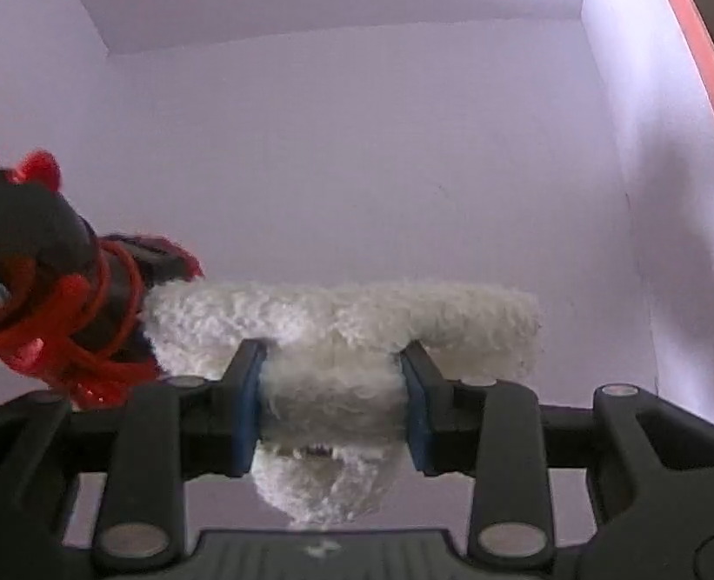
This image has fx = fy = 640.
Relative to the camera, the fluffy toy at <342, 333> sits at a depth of 13 centimeters.
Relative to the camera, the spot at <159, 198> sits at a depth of 30 centimeters.
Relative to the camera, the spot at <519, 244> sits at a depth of 26 centimeters.
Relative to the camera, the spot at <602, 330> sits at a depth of 24 centimeters.
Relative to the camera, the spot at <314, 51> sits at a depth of 34 centimeters.
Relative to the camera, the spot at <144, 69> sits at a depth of 35 centimeters.
